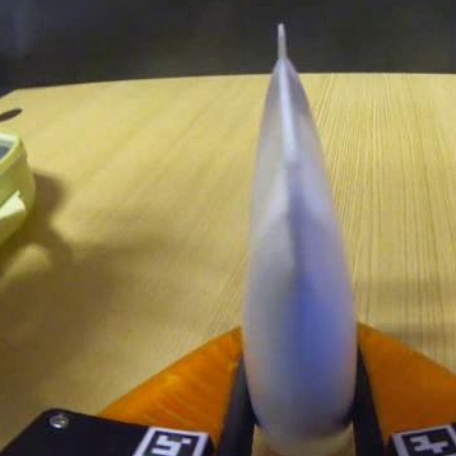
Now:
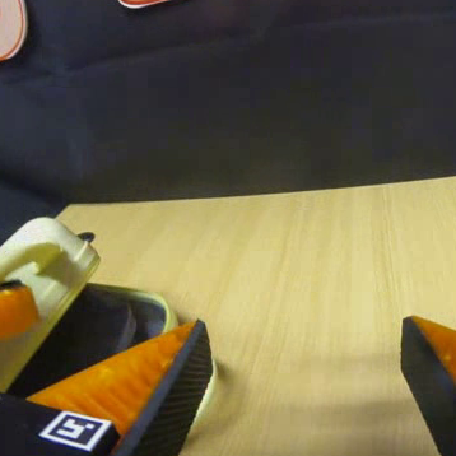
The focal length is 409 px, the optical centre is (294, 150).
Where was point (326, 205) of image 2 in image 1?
[259, 88]
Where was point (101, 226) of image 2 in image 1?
[31, 101]
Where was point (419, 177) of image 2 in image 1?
[372, 68]
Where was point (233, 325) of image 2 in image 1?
[104, 191]
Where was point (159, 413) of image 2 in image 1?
on the gripper
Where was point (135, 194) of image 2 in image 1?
[73, 77]
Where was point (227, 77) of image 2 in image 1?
out of view
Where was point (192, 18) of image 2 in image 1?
out of view
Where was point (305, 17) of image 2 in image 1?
out of view
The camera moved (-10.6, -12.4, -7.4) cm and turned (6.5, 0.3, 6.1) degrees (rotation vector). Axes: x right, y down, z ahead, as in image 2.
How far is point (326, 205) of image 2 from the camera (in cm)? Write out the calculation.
Same point in image 1: (259, 88)
Lens distortion: too large to triangulate
Depth by eye ≈ 62.5 cm
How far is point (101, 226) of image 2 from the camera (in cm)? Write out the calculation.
Same point in image 1: (31, 101)
Lens distortion: too large to triangulate
Depth by eye ≈ 67.9 cm
